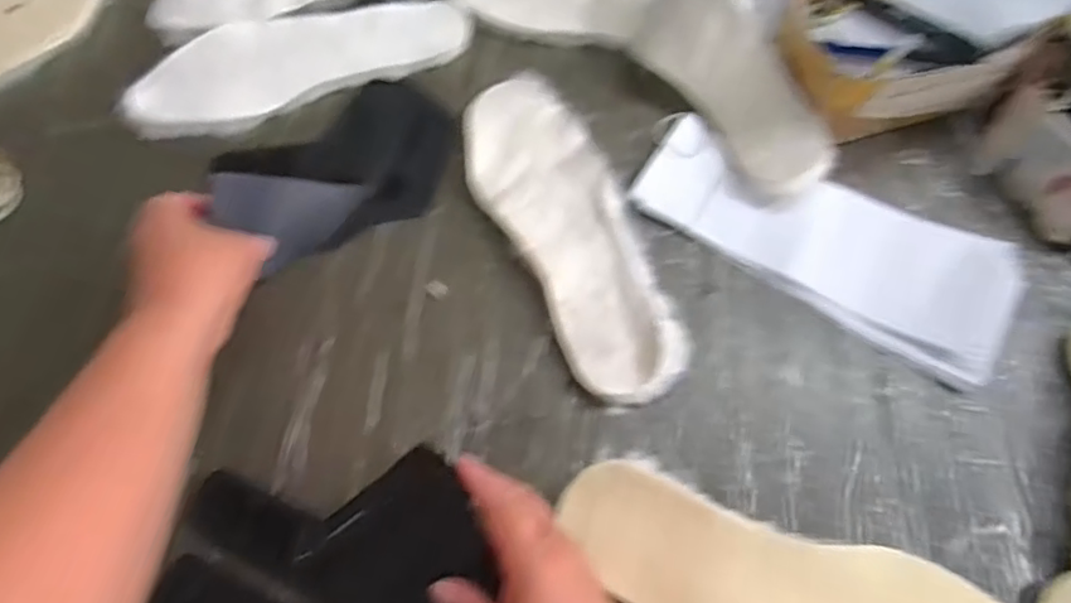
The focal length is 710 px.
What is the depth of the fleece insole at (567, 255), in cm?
52.1
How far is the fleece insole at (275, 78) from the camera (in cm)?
59.9
